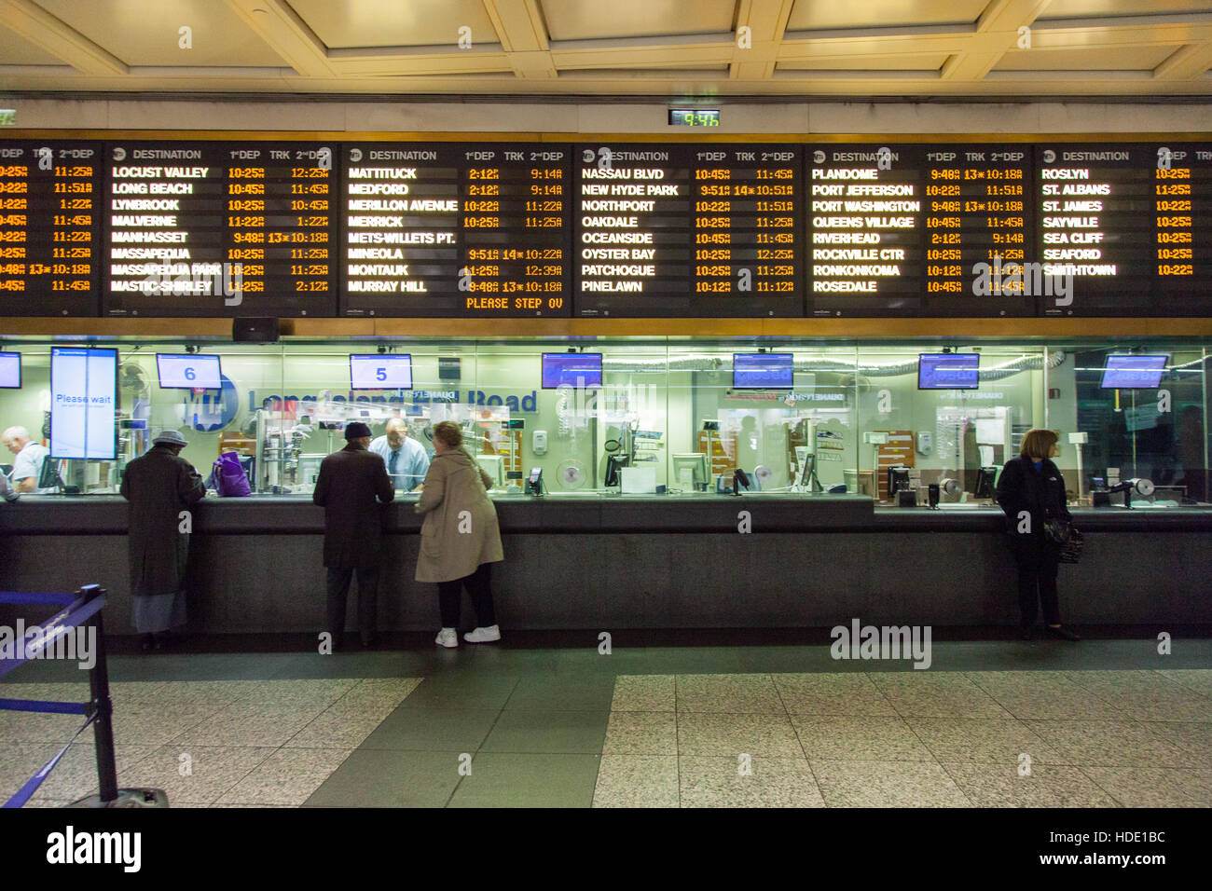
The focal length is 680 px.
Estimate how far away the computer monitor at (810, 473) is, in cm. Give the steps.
Edge pixels: (807, 454), (815, 492)
Actual size ≈ 40.2 cm
Apparent size = √((815 − 807)² + (492 − 454)²) = 39 px
Depth = focal length × actual size / apparent size = 680 × 40.2 / 39 = 700.9 cm
